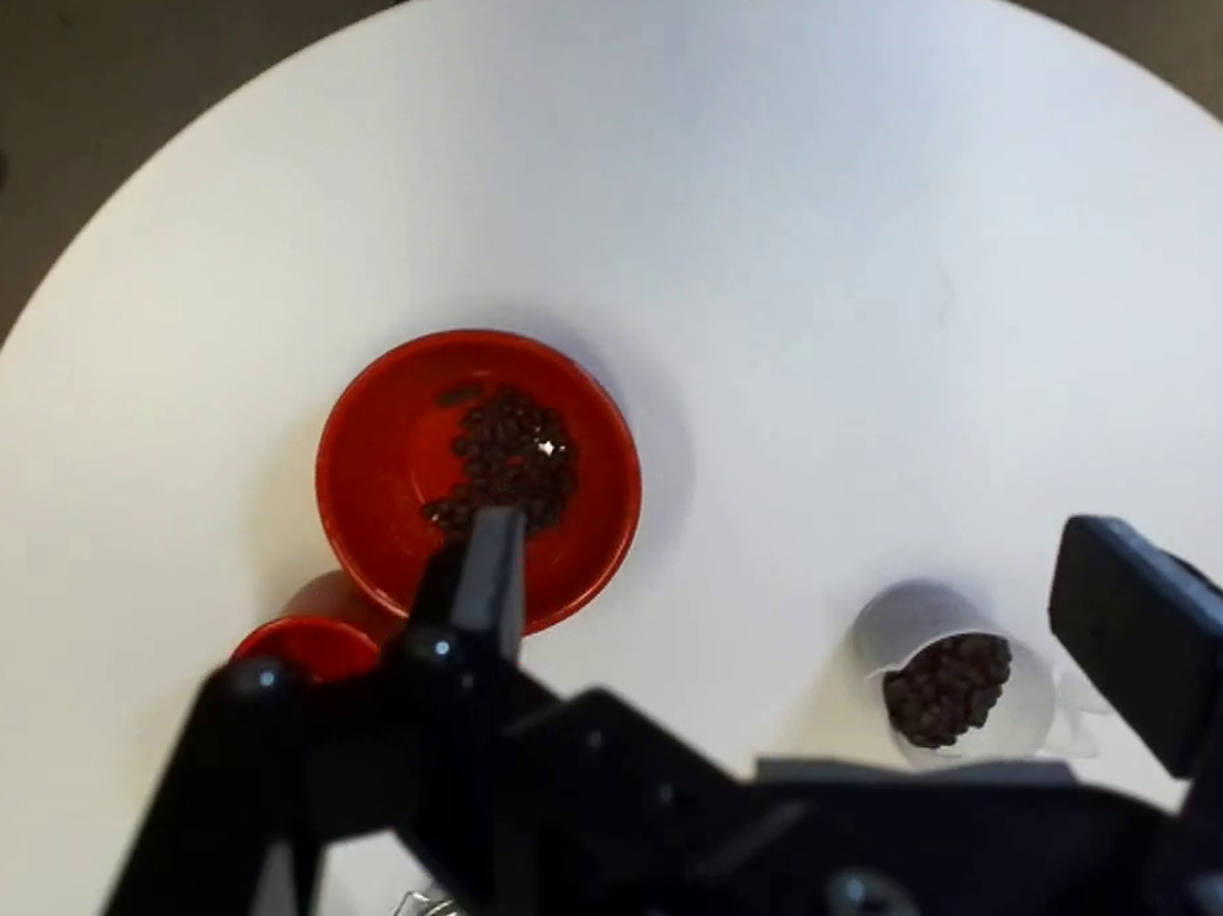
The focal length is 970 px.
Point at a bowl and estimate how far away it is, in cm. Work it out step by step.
Pixel: (355, 417)
Edge pixels: (316, 461), (641, 495)
Size in pixels = sqrt((641 - 316)^2 + (495 - 461)^2) = 327 px
Actual size: about 16.4 cm
Distance = focal length * actual size / size in pixels = 970 * 16.4 / 327 = 48.6 cm
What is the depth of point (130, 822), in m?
0.61
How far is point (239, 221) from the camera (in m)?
0.53
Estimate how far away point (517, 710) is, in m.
0.10
